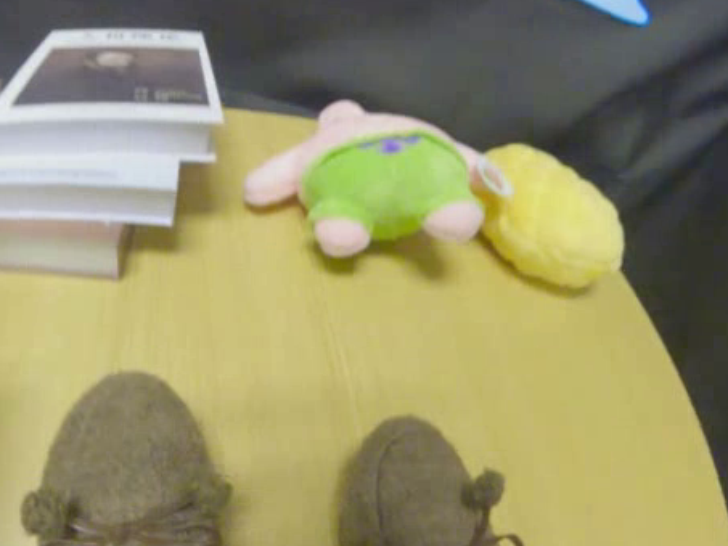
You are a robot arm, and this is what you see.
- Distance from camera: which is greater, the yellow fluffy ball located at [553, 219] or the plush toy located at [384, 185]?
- It's the yellow fluffy ball.
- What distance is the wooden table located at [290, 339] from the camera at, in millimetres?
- 352 millimetres from the camera.
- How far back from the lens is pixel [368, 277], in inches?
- It's 17.2 inches away.
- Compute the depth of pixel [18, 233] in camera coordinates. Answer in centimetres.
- About 30.3 centimetres.
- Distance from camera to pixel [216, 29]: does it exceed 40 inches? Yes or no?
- No
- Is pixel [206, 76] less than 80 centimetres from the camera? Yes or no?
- Yes
